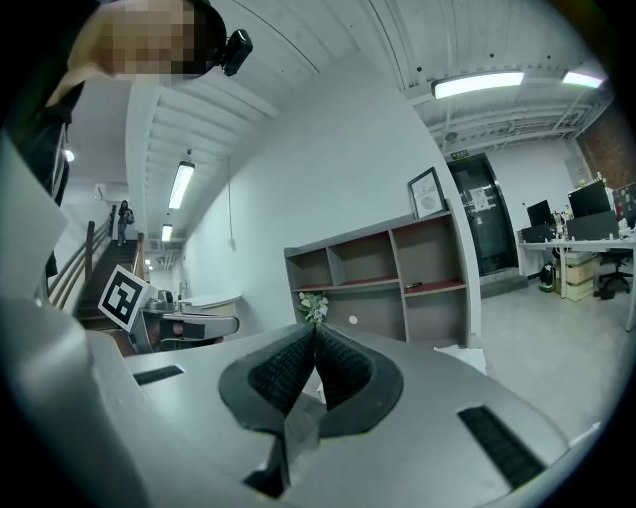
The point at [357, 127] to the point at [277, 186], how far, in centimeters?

73.0 centimeters

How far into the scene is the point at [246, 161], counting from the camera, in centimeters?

144.6 centimeters

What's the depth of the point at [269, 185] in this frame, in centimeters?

120.2 centimeters

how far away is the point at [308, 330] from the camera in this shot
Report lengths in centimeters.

10.0 centimeters

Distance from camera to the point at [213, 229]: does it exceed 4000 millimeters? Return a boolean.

false

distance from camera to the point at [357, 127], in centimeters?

73.7 centimeters

